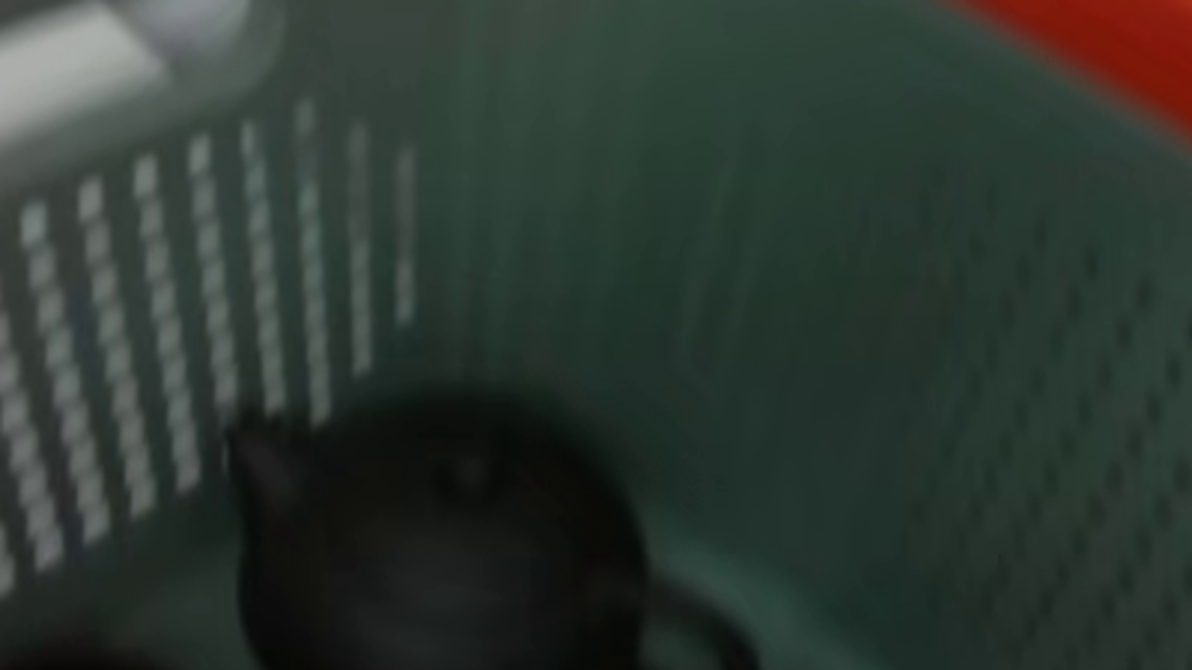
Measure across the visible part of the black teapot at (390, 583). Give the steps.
Actual span ≈ 8.0 cm
Opposite edges: (243, 600), (645, 554)
Span in pixels = √((645 − 243)² + (600 − 554)²) = 405 px
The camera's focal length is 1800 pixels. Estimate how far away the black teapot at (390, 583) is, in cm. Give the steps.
Depth = focal length × actual span ÷ span in pixels = 1800 × 8.0 ÷ 405 = 35.6 cm
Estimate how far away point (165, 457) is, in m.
0.352
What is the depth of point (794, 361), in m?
0.363
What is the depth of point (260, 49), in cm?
30.8
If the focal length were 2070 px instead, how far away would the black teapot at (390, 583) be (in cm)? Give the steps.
Depth = focal length × actual span ÷ span in pixels = 2070 × 8.0 ÷ 405 = 40.9 cm
